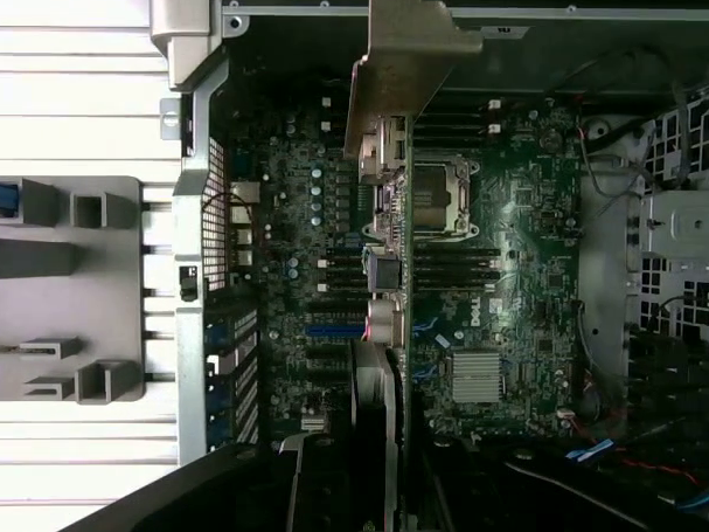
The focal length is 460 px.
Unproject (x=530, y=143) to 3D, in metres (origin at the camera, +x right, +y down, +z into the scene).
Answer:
(0.156, -0.109, 0.410)

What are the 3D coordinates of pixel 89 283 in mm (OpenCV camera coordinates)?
(-244, 16, 417)

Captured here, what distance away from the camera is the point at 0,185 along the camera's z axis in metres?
0.359

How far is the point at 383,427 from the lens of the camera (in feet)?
0.401

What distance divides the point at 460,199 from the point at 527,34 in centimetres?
14.1

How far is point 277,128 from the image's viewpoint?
1.324 ft

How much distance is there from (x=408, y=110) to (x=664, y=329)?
375 mm

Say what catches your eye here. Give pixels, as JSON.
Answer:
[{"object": "card", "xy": [390, 260]}]

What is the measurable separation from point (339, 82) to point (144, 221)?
0.217 meters

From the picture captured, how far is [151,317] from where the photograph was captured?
424 millimetres

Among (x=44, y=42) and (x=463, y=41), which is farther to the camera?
(x=44, y=42)

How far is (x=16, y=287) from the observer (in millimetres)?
414

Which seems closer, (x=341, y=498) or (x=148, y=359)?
(x=341, y=498)

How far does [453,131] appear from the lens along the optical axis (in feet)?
1.327

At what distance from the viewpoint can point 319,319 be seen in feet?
1.337

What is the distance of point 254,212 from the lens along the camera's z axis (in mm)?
387

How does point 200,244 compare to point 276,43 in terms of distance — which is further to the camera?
point 276,43

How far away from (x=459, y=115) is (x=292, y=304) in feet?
0.726
